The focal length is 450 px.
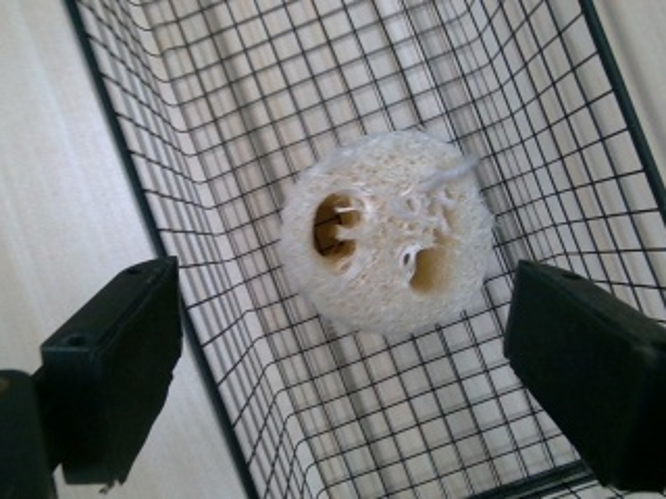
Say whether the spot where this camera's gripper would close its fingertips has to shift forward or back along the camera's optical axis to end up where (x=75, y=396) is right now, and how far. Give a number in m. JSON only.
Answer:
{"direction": "back", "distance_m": 0.051}

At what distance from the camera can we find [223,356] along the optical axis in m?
0.215

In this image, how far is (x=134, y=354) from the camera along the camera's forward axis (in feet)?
0.239

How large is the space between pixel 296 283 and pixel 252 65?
127 millimetres

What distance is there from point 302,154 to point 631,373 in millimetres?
168

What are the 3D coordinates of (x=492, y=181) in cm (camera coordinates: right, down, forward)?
(7.3, -3.1, 21.5)

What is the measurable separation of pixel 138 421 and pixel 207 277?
14.3cm

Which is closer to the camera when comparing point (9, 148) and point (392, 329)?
point (392, 329)

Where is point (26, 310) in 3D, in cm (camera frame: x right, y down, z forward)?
(-15.3, 3.1, 21.4)

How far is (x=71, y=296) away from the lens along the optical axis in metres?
0.214

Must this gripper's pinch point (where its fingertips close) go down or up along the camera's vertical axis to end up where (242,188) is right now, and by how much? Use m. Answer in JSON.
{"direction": "up", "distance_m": 0.036}

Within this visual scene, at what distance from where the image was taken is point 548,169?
0.655 ft

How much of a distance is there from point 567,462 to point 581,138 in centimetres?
15.1

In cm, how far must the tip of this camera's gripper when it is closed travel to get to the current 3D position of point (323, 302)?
2.6

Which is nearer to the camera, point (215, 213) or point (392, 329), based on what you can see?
point (392, 329)

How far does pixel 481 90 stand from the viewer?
8.44 inches

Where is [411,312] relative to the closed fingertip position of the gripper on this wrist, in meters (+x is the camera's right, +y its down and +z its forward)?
(0.023, 0.012, 0.024)

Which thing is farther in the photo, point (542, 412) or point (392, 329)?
point (542, 412)

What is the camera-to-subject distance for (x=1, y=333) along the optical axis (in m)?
0.214

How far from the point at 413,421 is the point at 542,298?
0.145 metres

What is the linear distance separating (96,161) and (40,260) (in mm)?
57

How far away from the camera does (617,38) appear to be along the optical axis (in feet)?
0.704

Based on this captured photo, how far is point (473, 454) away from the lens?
0.713 ft

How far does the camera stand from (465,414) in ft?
0.711

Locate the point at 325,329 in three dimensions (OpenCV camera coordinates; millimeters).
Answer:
(-4, 38, 215)
